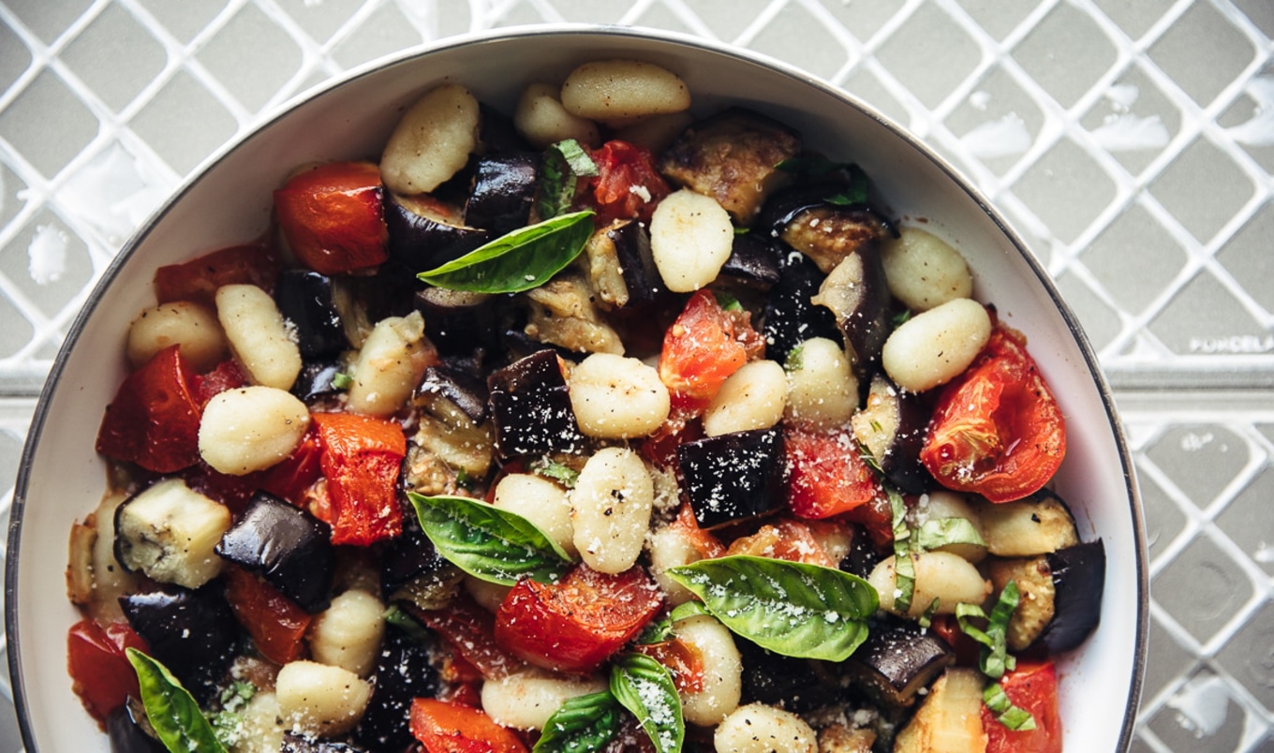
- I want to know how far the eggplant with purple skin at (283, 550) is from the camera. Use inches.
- 11.9 inches.
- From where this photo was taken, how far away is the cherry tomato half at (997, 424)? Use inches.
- 12.4 inches.
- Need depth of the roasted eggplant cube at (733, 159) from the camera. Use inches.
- 12.5 inches.
